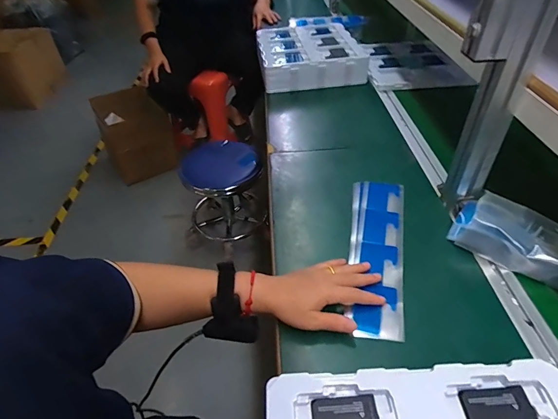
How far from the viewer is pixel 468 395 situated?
32.7cm

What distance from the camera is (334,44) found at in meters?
1.000

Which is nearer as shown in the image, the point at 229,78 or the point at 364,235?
the point at 364,235

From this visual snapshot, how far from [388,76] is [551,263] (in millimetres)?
647

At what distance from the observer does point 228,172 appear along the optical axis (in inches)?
50.24

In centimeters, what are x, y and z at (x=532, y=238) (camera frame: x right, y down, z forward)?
(34.8, 4.0, 48.5)

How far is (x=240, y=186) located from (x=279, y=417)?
93.3cm

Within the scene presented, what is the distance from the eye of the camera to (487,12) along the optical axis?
1.271 ft

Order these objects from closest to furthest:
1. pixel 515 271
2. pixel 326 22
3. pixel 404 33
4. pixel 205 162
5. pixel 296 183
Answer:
1. pixel 515 271
2. pixel 296 183
3. pixel 326 22
4. pixel 205 162
5. pixel 404 33

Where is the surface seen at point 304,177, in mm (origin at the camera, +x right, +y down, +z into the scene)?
(50, -64, 704)

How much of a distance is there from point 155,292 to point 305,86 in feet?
2.323

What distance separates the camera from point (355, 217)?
58.5 cm

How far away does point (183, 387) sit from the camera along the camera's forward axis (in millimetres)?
557

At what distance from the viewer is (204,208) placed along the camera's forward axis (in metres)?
1.548

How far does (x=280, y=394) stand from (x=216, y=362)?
10.32 inches

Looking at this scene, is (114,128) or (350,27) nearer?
(350,27)

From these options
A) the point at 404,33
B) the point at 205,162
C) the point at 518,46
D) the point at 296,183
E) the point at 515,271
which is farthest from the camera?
the point at 404,33

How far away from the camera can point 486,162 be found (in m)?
0.525

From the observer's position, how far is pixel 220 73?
65.17 inches

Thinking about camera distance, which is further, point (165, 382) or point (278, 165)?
point (278, 165)

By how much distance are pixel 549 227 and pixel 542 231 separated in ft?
0.051

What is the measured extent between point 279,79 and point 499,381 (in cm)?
78.9

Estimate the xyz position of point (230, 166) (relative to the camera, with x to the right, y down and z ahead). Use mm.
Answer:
(-177, -154, 1275)
